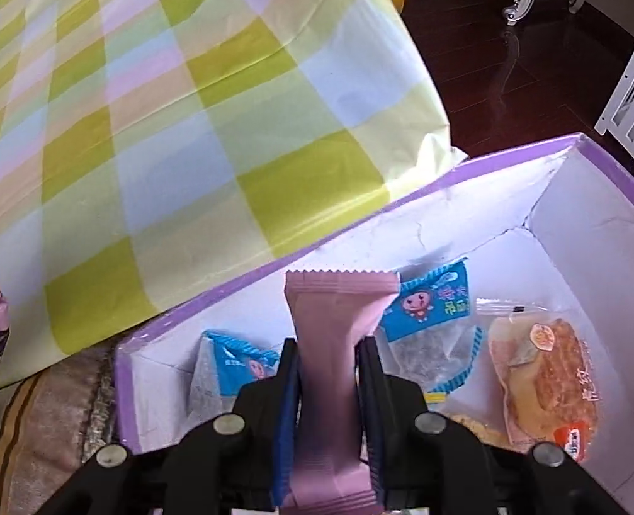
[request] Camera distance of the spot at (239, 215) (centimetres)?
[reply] around 16.4 centimetres
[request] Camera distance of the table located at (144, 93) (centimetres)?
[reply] around 21.0 centimetres
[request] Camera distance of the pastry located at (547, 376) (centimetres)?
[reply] around 19.9 centimetres
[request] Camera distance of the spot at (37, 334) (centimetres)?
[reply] around 15.1 centimetres
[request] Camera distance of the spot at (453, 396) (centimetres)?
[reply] around 23.8 centimetres
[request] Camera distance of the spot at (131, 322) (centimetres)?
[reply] around 15.9 centimetres
